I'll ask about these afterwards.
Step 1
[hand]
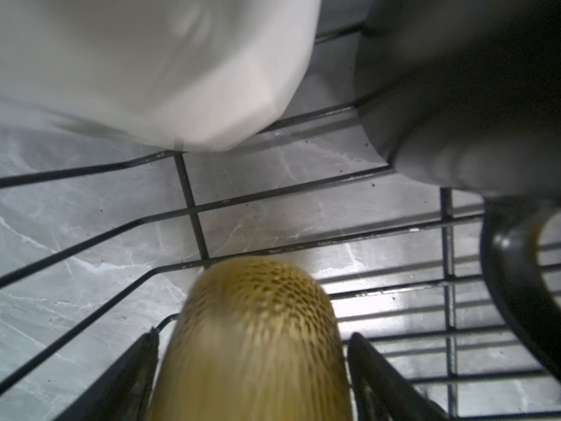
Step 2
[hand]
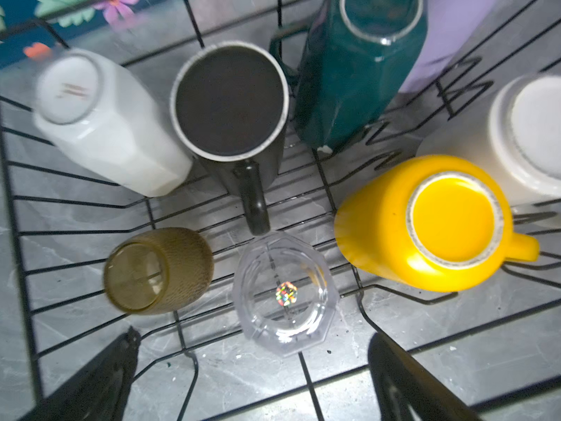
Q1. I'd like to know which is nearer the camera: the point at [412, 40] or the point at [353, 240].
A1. the point at [412, 40]

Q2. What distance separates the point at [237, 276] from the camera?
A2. 5.9 inches

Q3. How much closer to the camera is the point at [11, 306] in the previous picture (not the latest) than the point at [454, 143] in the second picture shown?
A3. 2.4 inches

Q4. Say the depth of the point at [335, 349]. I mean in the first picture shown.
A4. 3.1 inches

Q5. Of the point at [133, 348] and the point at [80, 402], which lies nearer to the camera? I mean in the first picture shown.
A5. the point at [80, 402]

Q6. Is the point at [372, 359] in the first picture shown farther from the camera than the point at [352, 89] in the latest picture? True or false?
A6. false

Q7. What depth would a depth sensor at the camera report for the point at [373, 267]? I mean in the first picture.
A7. 5.3 inches

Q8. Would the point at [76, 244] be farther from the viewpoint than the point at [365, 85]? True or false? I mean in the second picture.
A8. true

